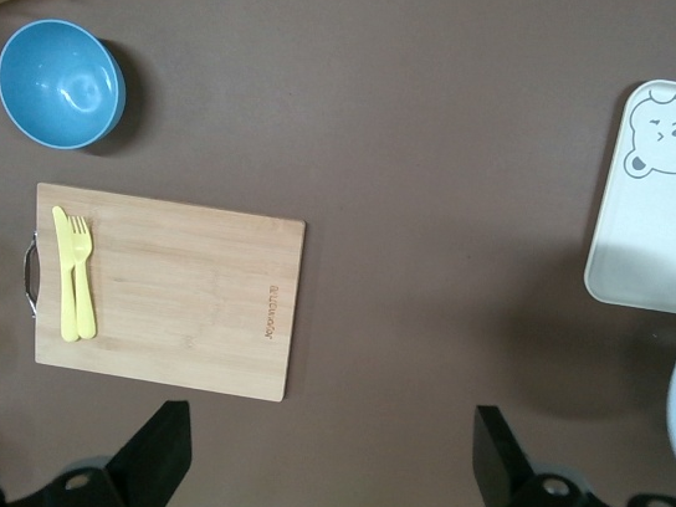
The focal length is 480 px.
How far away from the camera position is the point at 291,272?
23.41 inches

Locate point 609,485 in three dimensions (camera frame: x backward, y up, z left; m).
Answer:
(-0.627, -0.312, -0.365)

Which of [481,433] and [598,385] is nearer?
[481,433]

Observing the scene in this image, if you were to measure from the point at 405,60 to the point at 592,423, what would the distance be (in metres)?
0.519

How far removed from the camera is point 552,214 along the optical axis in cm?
57.2

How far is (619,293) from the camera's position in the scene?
1.899ft

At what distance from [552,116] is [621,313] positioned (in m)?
0.263

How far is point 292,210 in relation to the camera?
59.4 centimetres

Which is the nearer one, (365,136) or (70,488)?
(70,488)

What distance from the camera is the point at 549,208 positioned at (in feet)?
1.872

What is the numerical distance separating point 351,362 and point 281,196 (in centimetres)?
22.9

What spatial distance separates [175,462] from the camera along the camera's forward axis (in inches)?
5.70

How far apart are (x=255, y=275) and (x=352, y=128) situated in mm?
213

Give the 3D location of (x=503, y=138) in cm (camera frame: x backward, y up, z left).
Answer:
(-56.0, 13.6, -19.6)

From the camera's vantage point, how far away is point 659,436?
2.002 ft

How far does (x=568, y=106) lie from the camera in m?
0.547

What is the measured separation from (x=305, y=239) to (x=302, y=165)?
89mm

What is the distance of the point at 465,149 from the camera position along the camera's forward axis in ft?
1.855

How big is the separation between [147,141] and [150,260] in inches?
5.72

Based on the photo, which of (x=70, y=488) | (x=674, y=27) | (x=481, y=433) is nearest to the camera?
(x=70, y=488)

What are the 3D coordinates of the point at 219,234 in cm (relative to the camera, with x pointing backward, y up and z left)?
(-59.3, 2.4, 14.4)

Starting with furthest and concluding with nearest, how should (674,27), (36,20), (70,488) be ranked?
(36,20) > (674,27) > (70,488)
